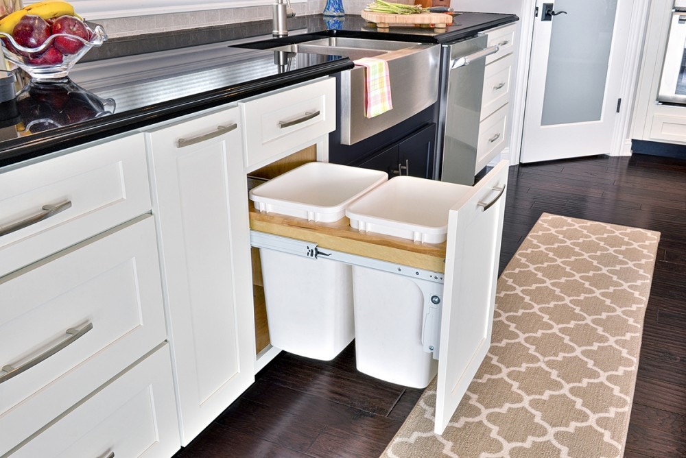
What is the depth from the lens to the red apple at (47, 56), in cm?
137.1
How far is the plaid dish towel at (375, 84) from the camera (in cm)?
203.1
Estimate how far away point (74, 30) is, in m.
1.361
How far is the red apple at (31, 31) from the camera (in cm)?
131.2
